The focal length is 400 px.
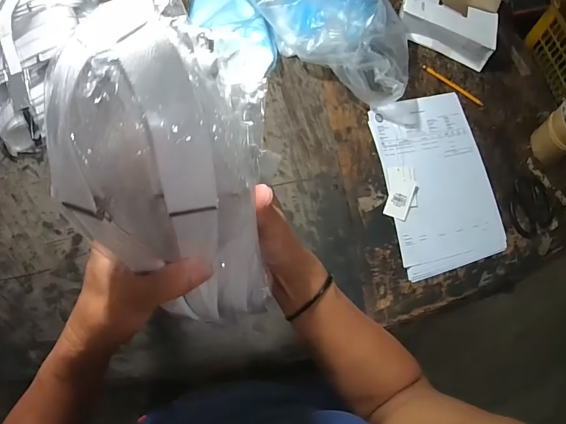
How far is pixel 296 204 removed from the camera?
69.4cm

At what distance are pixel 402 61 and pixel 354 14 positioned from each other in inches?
5.37

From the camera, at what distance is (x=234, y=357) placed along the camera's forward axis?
0.645 m

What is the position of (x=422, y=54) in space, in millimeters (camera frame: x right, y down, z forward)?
(325, -320, 798)

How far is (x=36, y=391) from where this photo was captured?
0.869 feet

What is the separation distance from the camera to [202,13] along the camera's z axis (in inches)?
28.85

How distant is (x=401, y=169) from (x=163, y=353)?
20.43 inches

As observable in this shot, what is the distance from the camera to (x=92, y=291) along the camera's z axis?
269 millimetres

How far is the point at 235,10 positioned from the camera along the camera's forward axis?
2.410ft

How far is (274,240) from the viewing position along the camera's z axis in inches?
12.99

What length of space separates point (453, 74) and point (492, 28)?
13.9 cm

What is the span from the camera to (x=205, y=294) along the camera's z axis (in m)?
0.298

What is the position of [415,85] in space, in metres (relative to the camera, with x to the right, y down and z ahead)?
(0.287, -0.244, 0.775)

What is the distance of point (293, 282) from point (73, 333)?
19.3 cm

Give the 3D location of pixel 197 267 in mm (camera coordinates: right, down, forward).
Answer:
(-58, 39, 274)

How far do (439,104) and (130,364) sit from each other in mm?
749

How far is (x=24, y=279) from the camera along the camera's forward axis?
0.624m
